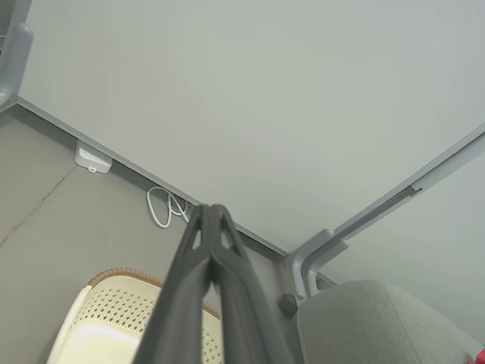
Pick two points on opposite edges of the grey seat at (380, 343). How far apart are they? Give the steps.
Real span ≈ 41.7 cm
Opposite edges: (301, 343), (479, 343)
Span in the image = 479 − 301 = 178 px
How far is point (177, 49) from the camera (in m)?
0.581
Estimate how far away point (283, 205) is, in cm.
82.6
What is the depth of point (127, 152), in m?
0.737
